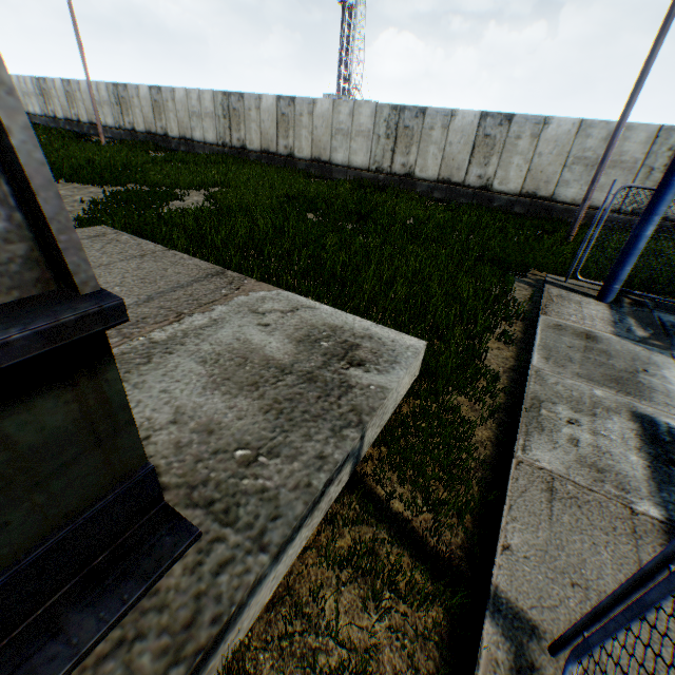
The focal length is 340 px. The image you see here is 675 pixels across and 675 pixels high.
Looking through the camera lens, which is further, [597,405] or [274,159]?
[274,159]

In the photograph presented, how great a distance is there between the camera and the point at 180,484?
2.31m

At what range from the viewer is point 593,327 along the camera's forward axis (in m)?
6.05

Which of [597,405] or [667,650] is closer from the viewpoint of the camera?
[667,650]

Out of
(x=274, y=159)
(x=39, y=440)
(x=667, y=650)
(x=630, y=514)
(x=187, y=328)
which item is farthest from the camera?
(x=274, y=159)

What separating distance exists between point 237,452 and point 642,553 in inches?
131

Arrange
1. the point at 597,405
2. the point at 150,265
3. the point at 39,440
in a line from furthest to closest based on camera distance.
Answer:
the point at 150,265, the point at 597,405, the point at 39,440

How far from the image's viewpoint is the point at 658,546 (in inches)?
109

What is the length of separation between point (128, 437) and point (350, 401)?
72.2 inches

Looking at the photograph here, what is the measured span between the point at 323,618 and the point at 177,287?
4227 millimetres

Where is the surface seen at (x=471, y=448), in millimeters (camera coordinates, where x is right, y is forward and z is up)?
(1467, 3682, -1214)

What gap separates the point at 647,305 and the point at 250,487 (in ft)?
29.0

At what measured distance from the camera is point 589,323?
6.19m

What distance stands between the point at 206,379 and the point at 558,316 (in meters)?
6.24

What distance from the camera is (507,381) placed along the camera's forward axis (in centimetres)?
477

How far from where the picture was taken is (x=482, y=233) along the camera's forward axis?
11008 mm

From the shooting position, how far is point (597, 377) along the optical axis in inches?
187

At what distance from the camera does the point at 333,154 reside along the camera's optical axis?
18.2 m

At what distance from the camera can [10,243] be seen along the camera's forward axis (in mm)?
1181

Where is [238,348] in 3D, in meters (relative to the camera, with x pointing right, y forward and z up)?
(-1.08, 3.69, -0.12)

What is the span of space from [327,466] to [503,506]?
1.68 meters

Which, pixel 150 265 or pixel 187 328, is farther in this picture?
pixel 150 265

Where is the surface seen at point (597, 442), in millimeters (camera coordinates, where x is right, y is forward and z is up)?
(2838, 3684, -1145)
